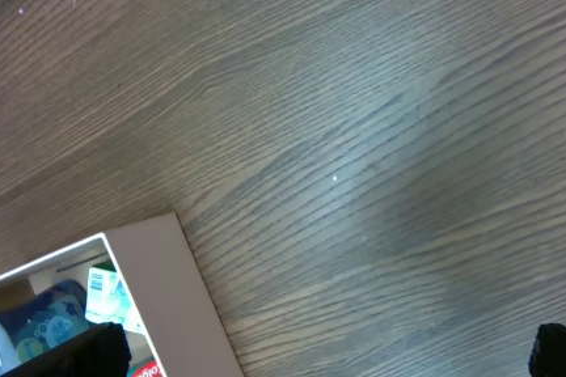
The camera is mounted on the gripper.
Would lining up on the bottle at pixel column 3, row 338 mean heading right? no
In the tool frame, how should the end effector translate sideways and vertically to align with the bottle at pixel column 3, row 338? 25.3 centimetres to the left; 17.1 centimetres down
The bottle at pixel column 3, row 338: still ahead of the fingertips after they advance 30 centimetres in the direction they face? no
